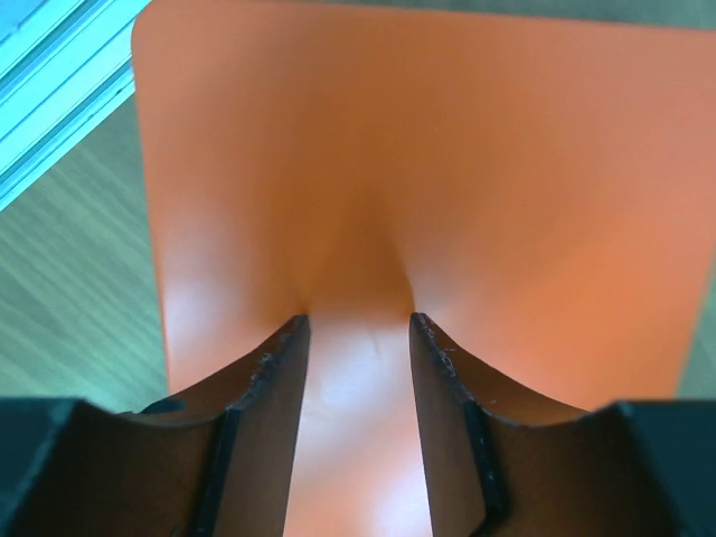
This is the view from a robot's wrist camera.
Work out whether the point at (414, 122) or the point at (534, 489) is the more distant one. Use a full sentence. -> Out of the point at (414, 122) and the point at (534, 489), the one further from the camera is the point at (414, 122).
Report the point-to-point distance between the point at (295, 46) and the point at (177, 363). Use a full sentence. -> A string stretched from the point at (295, 46) to the point at (177, 363) would measure 10.4 cm.
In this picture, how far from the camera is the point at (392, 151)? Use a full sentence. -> Along the camera's viewing axis, the point at (392, 151) is 13.3 cm out.
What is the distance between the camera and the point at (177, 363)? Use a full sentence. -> The point at (177, 363) appears at a camera distance of 14.3 cm.
